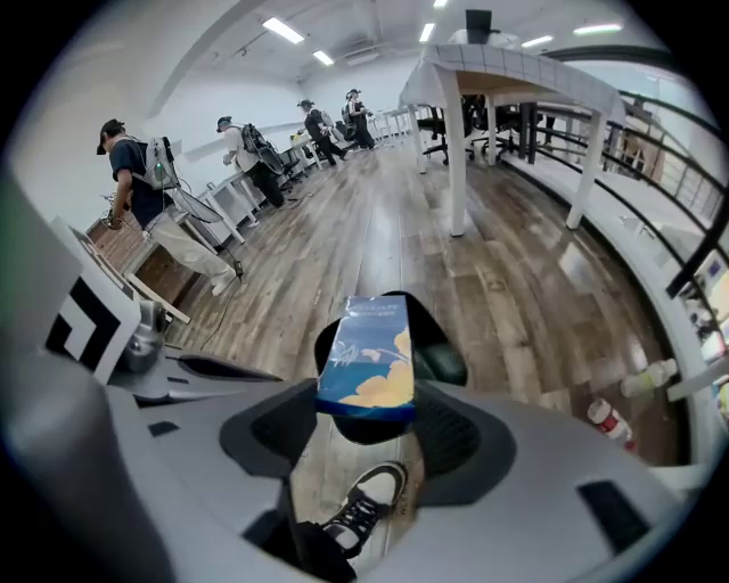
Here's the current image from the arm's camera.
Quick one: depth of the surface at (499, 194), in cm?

86.6 cm, roughly.

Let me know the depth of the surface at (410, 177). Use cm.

It's 137.2 cm away.

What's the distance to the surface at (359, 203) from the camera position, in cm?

129.1 cm.

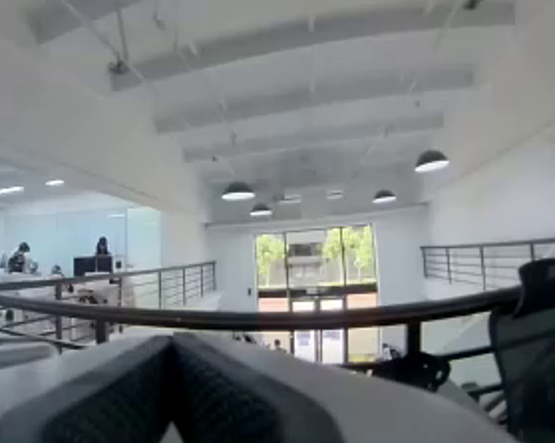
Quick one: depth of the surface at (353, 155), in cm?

669.2 cm, roughly.

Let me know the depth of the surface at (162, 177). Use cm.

It's 502.8 cm away.

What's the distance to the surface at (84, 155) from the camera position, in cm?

297.6 cm.

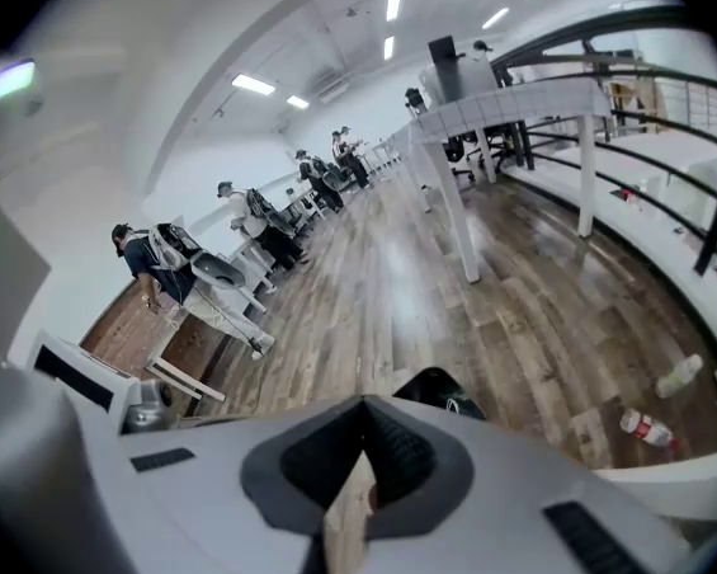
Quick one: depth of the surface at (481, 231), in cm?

108.6 cm, roughly.

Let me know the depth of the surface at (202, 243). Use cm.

It's 233.5 cm away.

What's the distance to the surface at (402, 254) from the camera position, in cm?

138.7 cm.

